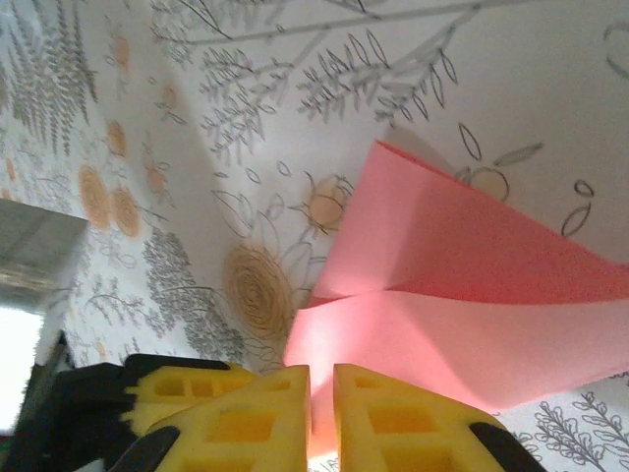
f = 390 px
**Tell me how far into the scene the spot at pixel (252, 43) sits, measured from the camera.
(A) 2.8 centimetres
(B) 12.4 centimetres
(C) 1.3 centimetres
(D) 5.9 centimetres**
(B) 12.4 centimetres

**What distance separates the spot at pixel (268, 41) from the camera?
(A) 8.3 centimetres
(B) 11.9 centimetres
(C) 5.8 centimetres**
(B) 11.9 centimetres

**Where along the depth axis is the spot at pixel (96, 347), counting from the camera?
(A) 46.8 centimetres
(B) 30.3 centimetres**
(B) 30.3 centimetres

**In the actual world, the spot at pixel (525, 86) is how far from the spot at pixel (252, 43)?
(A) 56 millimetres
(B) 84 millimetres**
(B) 84 millimetres

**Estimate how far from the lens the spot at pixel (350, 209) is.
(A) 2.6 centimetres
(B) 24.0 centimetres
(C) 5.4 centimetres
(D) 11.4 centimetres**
(D) 11.4 centimetres

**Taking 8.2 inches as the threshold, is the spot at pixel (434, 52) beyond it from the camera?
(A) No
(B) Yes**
(A) No

